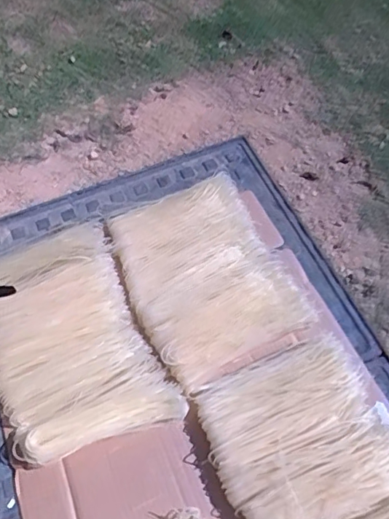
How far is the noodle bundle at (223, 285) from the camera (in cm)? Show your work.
Endpoints: (166, 196), (249, 364)
Real span ≈ 30.5 cm
Span in pixels = √((249 - 166)² + (364 - 196)²) = 187 px
Focal length ≈ 500 px
Depth = focal length × real span / span in pixels = 500 × 30.5 / 187 = 81.6 cm
